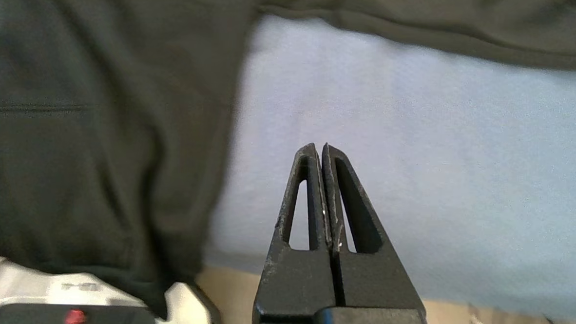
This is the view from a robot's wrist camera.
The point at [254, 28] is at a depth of 33.1 centimetres.
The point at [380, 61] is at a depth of 31.9 centimetres.
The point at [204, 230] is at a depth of 26.4 centimetres.
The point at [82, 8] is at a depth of 30.9 centimetres.
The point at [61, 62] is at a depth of 29.2 centimetres.
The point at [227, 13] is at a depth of 33.0 centimetres.
